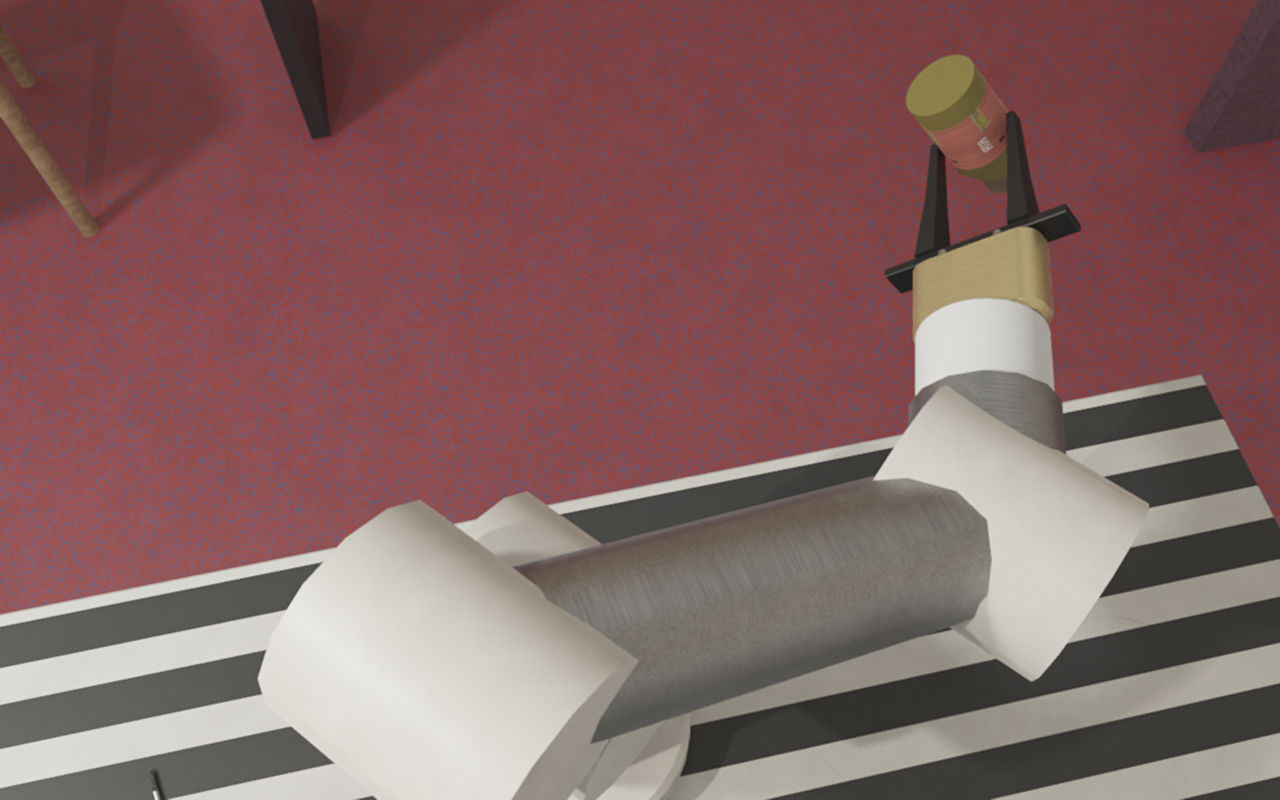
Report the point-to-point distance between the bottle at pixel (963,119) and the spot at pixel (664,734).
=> About 40.5 centimeters.
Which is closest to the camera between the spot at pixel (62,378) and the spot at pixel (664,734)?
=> The spot at pixel (664,734).
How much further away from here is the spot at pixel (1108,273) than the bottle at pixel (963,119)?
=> About 120.5 centimeters.
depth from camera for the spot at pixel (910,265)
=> About 71.2 centimeters.
